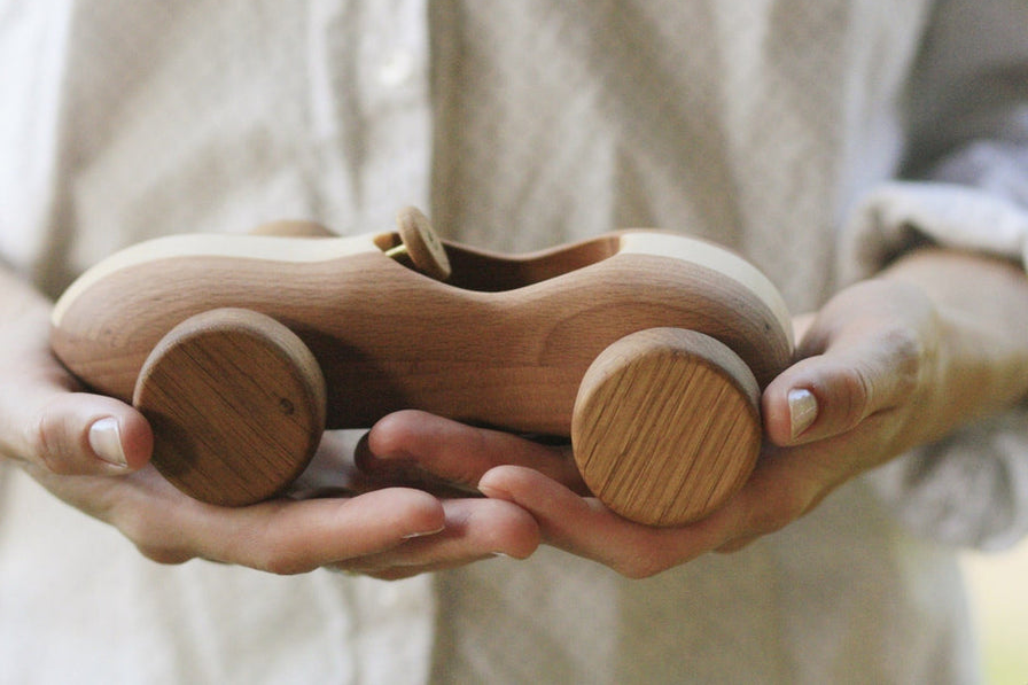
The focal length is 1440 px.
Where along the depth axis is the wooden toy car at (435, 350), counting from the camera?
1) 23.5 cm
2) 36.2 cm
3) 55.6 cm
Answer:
2) 36.2 cm
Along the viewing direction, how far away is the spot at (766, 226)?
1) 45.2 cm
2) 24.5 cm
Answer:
1) 45.2 cm
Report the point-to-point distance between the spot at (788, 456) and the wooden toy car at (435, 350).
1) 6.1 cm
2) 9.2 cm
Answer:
2) 9.2 cm
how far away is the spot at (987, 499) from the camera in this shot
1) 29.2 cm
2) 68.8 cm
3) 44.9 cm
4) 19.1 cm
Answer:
3) 44.9 cm
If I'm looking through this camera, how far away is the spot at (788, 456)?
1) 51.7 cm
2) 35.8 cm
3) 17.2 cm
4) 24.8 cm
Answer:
2) 35.8 cm
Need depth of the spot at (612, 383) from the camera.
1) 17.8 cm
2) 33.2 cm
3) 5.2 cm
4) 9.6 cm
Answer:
2) 33.2 cm
